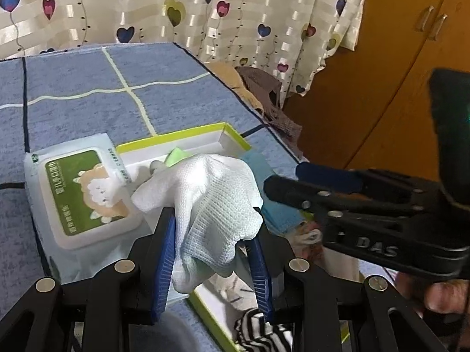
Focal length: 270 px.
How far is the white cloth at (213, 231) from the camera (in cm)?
12.2
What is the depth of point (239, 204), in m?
0.10
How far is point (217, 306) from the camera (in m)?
0.20
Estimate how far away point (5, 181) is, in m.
0.23
